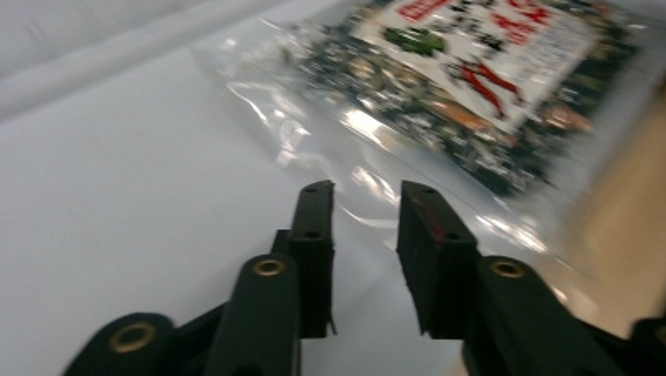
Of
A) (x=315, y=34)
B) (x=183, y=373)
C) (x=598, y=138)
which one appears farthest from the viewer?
(x=315, y=34)

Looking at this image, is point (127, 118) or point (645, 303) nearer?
point (645, 303)

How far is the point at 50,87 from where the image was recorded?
0.586 feet

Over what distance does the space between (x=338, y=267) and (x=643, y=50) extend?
24.6cm

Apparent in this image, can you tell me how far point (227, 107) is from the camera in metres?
0.18

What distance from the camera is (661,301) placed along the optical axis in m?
0.14

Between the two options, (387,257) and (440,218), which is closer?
(440,218)

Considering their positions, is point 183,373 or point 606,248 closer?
point 183,373

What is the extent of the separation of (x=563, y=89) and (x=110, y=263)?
0.24 meters

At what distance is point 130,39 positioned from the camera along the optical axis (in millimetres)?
192

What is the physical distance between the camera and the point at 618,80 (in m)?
0.21

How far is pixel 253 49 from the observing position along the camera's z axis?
0.21 m

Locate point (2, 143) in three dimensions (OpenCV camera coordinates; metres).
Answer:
(-0.147, -0.020, 0.158)

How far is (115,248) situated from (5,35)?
10.6cm

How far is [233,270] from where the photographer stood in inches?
5.29

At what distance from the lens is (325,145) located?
17.2cm

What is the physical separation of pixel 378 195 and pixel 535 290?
0.10 meters

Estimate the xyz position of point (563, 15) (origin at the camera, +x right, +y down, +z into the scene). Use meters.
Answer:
(0.156, -0.117, 0.245)

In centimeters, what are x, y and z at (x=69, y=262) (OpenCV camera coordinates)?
(-9.8, 2.7, 13.1)

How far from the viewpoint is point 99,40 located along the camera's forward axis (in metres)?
0.18

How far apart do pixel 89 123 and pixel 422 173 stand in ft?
0.52

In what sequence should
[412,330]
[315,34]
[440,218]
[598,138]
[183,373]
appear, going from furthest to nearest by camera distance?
[315,34] → [598,138] → [412,330] → [440,218] → [183,373]

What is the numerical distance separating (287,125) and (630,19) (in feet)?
0.83
